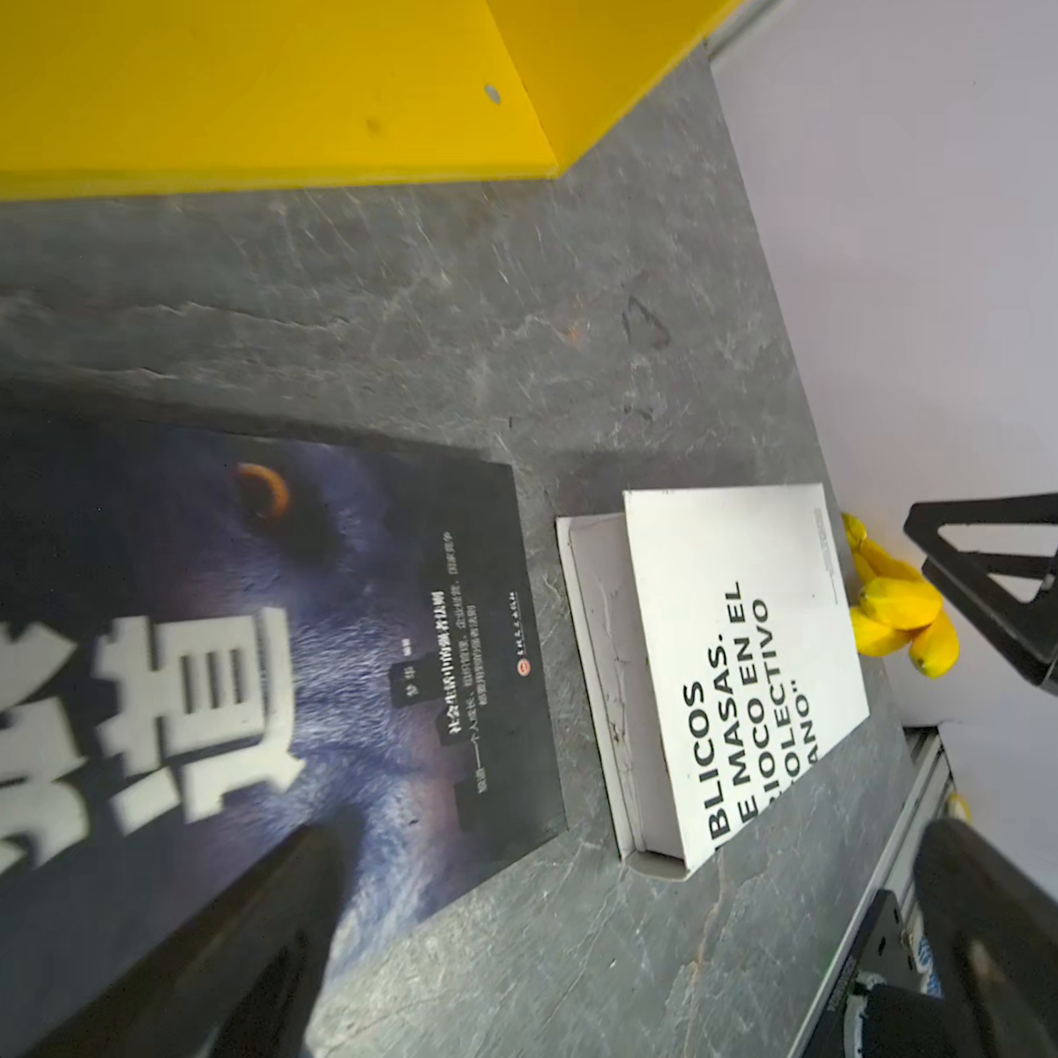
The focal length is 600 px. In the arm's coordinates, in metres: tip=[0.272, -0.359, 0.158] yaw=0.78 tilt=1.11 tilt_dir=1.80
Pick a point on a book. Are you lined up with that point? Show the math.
Book: pixel (703, 578)
Where the gripper would land if it went straight down: (277, 831)
Error right in the picture ≈ 0.164 m
Error up in the picture ≈ 0.103 m
Picture right, in the arm's axes = (cos(yaw), sin(yaw)) = (cos(0.78), sin(0.78)) = (0.711, 0.703)
Picture up, in the arm's axes = (-sin(yaw), cos(yaw)) = (-0.703, 0.711)
Move = error right × picture right + error up × picture up = 0.164 × (0.711, 0.703) + 0.103 × (-0.703, 0.711) = (0.044, 0.189) m
Goal = tip + move = (0.272, -0.359) + (0.044, 0.189) = (0.316, -0.170) m
Distance to move = √(0.044² + 0.189²) = 0.194 m
Lined up (within 0.02 m)? 0.194 ≥ 0.02, so no
